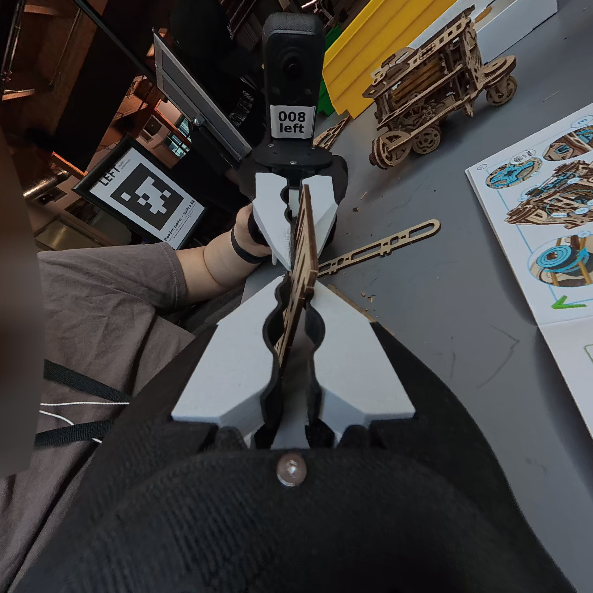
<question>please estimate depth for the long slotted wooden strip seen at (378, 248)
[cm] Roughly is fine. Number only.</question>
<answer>23</answer>
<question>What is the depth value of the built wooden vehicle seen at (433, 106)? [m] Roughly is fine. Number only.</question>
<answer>0.23</answer>
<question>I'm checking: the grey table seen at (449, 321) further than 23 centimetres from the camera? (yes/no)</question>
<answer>No.</answer>
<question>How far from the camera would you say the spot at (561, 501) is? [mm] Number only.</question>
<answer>89</answer>
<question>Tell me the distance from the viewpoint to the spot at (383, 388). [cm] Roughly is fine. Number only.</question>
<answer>7</answer>
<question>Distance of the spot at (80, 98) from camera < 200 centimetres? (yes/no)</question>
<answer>No.</answer>
